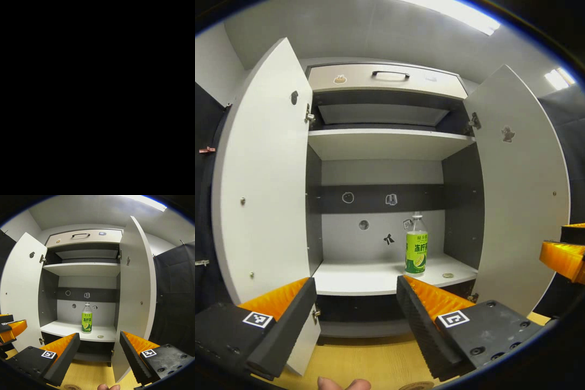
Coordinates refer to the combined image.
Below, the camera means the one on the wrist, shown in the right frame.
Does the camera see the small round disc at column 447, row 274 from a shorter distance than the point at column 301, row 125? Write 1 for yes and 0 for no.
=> 0
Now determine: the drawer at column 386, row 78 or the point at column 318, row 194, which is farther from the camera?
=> the point at column 318, row 194
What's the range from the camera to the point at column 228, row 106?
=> 66.5 cm
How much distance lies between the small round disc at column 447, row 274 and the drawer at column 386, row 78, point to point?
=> 69.3 cm
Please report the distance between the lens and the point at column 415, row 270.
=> 46.2 cm
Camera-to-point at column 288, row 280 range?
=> 21.9 cm
